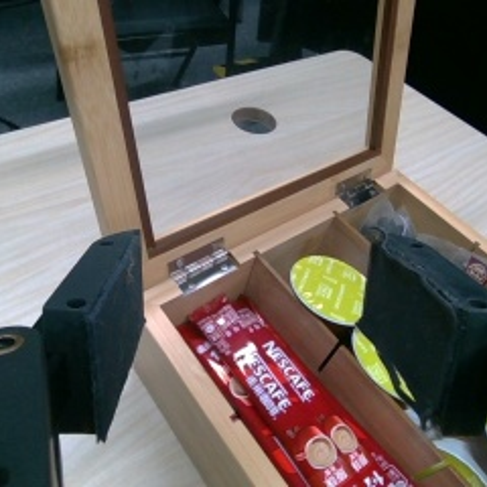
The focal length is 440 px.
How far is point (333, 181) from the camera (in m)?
0.299
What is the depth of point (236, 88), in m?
0.239
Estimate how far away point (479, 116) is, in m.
0.943
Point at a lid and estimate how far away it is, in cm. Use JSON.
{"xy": [220, 155], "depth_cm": 24.5}
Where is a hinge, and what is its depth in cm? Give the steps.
Location: (207, 262)
Edges: (195, 252), (209, 281)
Span in the image = √((209 − 195)² + (281 − 252)²) = 32 px
Real span ≈ 1.8 cm
Depth = focal length × real span ÷ span in the image = 440 × 1.8 ÷ 32 = 24.8 cm
